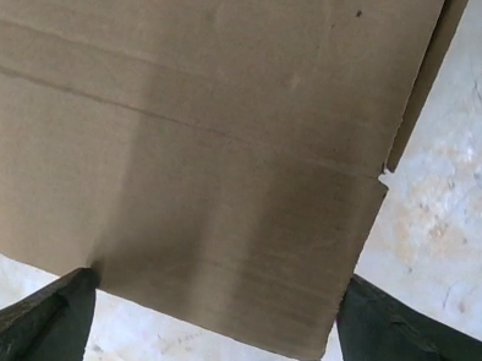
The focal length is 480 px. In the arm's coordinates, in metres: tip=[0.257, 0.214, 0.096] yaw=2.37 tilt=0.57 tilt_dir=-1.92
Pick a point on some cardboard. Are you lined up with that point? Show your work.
Cardboard: pixel (163, 105)
Going straight down, the gripper lands at: (209, 284)
Error right in the image: about -0.011 m
Error up in the image: about 0.055 m
Image right, in the arm's axes = (cos(yaw), sin(yaw)) = (cos(2.37), sin(2.37)) = (-0.717, 0.697)
Image up, in the arm's axes = (-sin(yaw), cos(yaw)) = (-0.697, -0.717)
Move = error right * image right + error up * image up = -0.011 * (-0.717, 0.697) + 0.055 * (-0.697, -0.717) = (-0.030, -0.047) m
New position = tip + move = (0.257, 0.214) + (-0.030, -0.047) = (0.227, 0.167) m
Distance to move = sqrt((-0.030)^2 + (-0.047)^2) = 0.056 m
Lined up (within 0.02 m)? 0.056 >= 0.02, so no
